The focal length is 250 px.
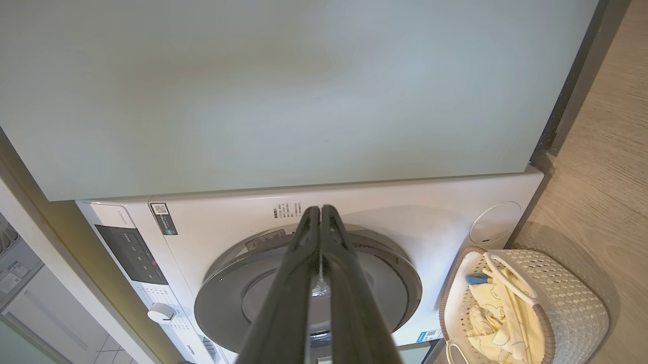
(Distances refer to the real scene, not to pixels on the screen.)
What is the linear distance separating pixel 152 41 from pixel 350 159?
0.920ft

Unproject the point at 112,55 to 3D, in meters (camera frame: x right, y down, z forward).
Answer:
(-0.235, -0.141, 0.267)

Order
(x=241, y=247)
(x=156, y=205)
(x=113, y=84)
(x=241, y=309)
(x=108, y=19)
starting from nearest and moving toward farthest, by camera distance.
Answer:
(x=108, y=19), (x=113, y=84), (x=156, y=205), (x=241, y=247), (x=241, y=309)

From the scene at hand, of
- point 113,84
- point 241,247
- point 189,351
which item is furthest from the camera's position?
point 189,351

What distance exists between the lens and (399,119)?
0.347 metres

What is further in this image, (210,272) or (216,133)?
(210,272)

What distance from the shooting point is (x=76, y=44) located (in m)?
0.256

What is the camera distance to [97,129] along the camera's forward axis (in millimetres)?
304

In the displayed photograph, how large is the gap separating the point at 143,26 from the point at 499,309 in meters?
0.717

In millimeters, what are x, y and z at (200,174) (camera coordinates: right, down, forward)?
(-174, -8, 354)

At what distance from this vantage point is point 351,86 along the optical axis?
0.317 m

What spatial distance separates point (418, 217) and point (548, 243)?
0.272m

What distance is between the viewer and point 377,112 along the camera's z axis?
0.338 metres

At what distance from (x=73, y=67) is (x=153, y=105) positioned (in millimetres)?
91

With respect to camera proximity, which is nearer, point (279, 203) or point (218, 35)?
point (218, 35)

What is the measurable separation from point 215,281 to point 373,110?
38.6cm

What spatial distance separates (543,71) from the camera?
0.335 meters

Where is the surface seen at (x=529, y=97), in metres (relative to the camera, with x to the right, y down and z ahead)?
(0.309, -0.124, 0.353)

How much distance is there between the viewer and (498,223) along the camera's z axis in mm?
487

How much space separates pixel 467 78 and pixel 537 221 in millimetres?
362

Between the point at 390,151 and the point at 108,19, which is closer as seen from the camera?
the point at 108,19

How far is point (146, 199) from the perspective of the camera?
0.367 metres

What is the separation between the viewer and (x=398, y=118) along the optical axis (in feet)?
1.137
